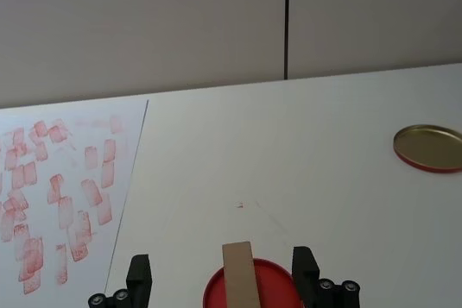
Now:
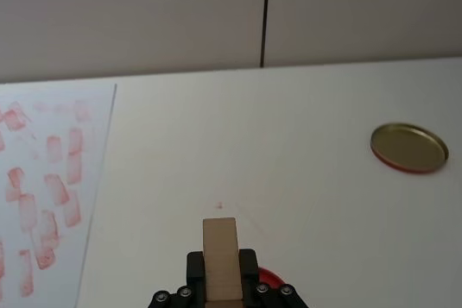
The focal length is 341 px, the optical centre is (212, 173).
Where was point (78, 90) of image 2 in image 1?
[113, 106]
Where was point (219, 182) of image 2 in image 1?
[241, 184]
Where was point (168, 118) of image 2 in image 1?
[195, 128]
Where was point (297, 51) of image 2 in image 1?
[320, 62]
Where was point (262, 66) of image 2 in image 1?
[286, 78]
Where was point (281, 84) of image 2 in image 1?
[303, 94]
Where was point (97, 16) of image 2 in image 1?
[131, 39]
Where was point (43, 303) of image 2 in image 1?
[75, 291]
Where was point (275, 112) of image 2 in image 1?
[298, 119]
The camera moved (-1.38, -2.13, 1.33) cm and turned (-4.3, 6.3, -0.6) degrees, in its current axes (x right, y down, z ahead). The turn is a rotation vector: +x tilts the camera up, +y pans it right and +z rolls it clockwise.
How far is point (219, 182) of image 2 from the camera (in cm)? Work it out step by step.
In image 1: (241, 184)
Lens distortion: small
Corrected for the turn = (241, 184) rotated by (4.3, -6.3, 0.6) degrees = (203, 158)
Shift in y = 158 - 182 = -24 px
Pixels from centre = 158 - 173 = -15 px
Depth = (focal length * move down - pixels from centre * move ahead) / shift = (341 * (-2.13) - (-15) * 1.33) / (-24) = (-726.33 - (-19.95)) / (-24) = -706.38 / (-24) = 29.4 cm
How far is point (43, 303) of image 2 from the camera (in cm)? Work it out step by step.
In image 1: (75, 291)
Lens distortion: small
Corrected for the turn = (75, 291) rotated by (4.3, -6.3, 0.6) degrees = (32, 267)
Shift in y = 267 - 303 = -36 px
Pixels from centre = 267 - 173 = 94 px
Depth = (focal length * move down - pixels from centre * move ahead) / shift = (341 * (-2.13) - 94 * 1.33) / (-36) = (-726.33 - 125.02) / (-36) = -851.35 / (-36) = 23.6 cm
